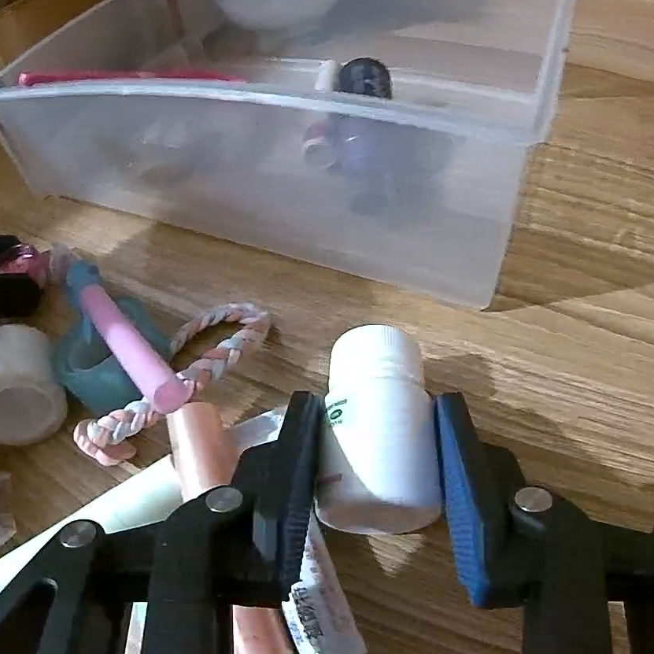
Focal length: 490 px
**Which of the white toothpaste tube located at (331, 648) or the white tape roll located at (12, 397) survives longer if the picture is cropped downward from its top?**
the white toothpaste tube

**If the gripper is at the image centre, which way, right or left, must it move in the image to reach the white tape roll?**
left

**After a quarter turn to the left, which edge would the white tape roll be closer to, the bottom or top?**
bottom

